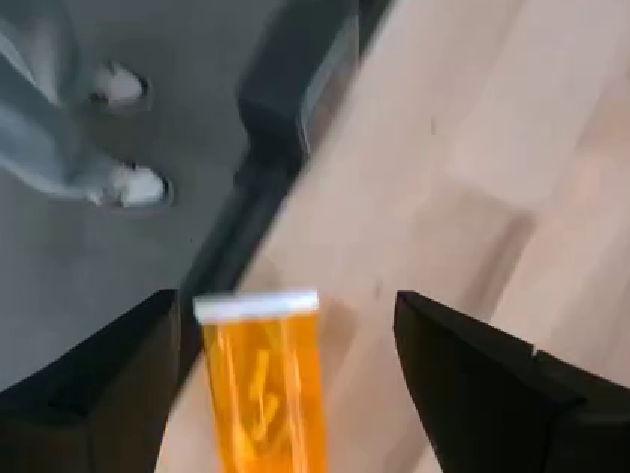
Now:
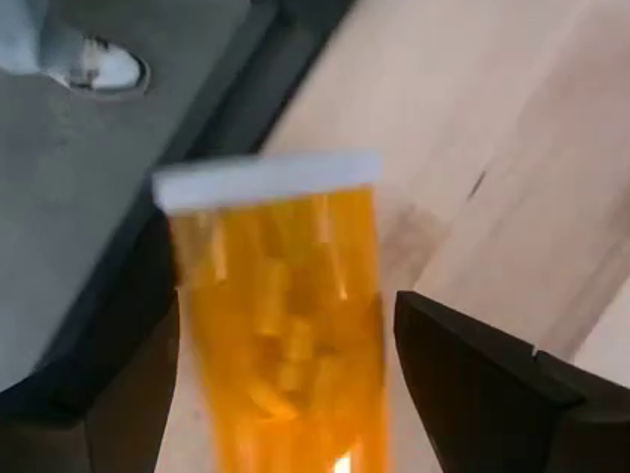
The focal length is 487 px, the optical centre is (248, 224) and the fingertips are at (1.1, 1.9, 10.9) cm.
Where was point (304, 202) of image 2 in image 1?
[276, 323]
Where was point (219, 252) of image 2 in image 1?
[228, 350]
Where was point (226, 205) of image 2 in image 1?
[233, 322]
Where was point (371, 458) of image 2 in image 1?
[313, 466]
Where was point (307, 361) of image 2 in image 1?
[272, 423]
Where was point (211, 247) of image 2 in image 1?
[224, 347]
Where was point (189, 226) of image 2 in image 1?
[212, 332]
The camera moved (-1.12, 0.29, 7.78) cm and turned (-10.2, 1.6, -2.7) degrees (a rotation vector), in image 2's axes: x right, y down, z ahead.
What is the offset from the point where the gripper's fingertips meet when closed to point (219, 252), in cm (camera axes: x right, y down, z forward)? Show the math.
Match in image 1: (228, 350)
Lens distortion: small
Corrected for the turn = (228, 350) rotated by (10.2, -1.6, 2.7) degrees = (211, 259)
Parallax in x = 211 - 219 = -8 px, too small to triangulate
Depth by eye ≈ 10.9 cm
Right of the camera = (x - centre x) · depth / focal length = (219 - 248) · 10.9 / 487 = -0.6 cm
Down from the camera = (y - centre y) · depth / focal length = (252 - 224) · 10.9 / 487 = 0.6 cm
From the fingertips = (right, down, depth) - fingertips = (-0.6, 0.6, 10.9) - (1.1, 1.9, 10.9) = (-1.7, -1.3, 0.0) cm
Between the fingers? maybe
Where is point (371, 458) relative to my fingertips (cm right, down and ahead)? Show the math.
Match in image 1: (313, 466)
Lens distortion: small
Corrected for the turn = (313, 466) rotated by (10.2, -1.6, 2.7) degrees = (287, 367)
Parallax in y = 367 - 458 = -91 px
Pixels from centre = 367 - 224 = 143 px
Depth = (focal length · move down - pixels from centre · move ahead) / parallax = (487 · 0.29 - 143 · 7.78) / (-91) = (141.23 - 1112.54) / (-91) = -971.31 / (-91) = 10.7 cm
Right of the camera = (x - centre x) · depth / focal length = (371 - 248) · 10.7 / 487 = 2.7 cm
Down from the camera = (y - centre y) · depth / focal length = (458 - 224) · 10.7 / 487 = 5.1 cm
From the fingertips = (right, down, depth) - fingertips = (2.7, 5.1, 10.7) - (1.1, 1.9, 10.9) = (1.6, 3.2, -0.2) cm
Between the fingers? no
